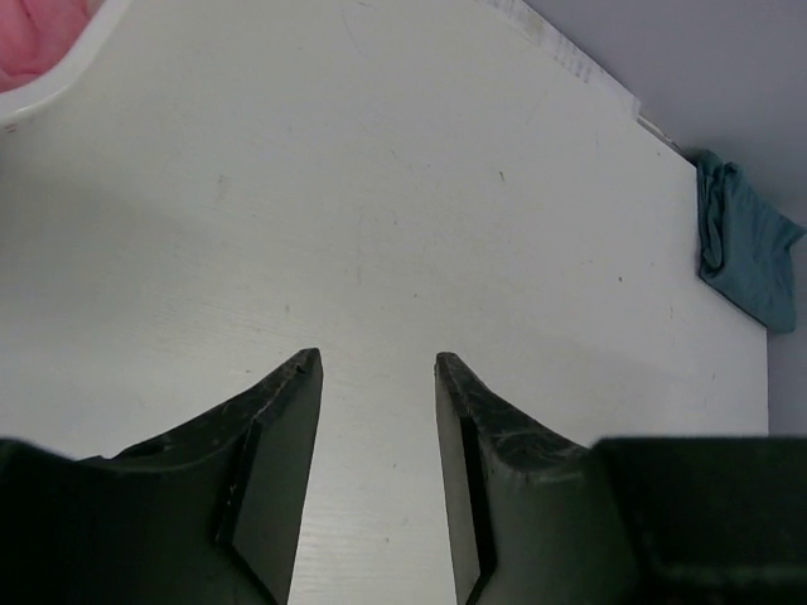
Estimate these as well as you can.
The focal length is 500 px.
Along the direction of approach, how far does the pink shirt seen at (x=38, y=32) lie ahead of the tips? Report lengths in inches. It's 7.8 inches.
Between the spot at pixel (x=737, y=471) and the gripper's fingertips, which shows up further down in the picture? The spot at pixel (x=737, y=471) is further down in the picture.
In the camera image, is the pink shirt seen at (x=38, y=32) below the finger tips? No.
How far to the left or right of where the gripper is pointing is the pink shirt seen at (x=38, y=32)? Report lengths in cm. Roughly 18.7 centimeters left.
